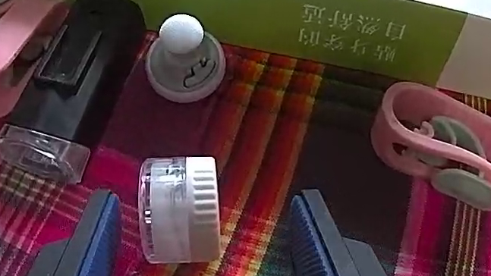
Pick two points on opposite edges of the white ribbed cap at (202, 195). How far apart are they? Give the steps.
Physical size: about 2.6 cm
Edges: (201, 156), (204, 260)
Size in the image = sqrt((204 - 201)^2 + (260 - 156)^2) = 104 px
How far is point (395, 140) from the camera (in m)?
0.123
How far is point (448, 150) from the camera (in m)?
0.115
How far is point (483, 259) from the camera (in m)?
0.110
